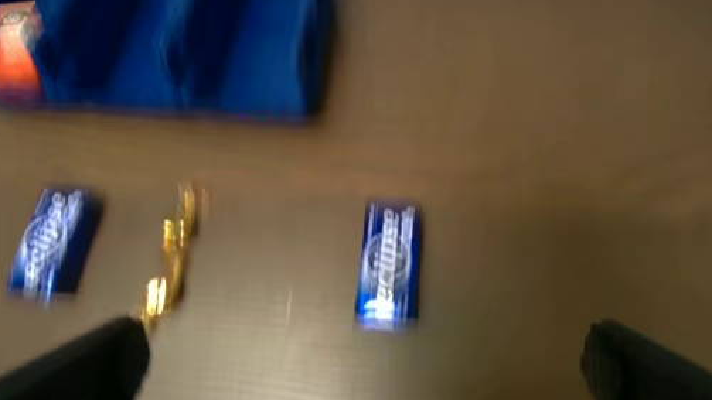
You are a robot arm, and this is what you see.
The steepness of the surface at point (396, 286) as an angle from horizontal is 5 deg.
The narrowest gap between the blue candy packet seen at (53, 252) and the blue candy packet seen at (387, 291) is 20 cm.
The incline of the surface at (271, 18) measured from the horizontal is 2 deg.
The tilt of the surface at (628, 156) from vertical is 90 deg.
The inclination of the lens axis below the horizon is 68 deg.
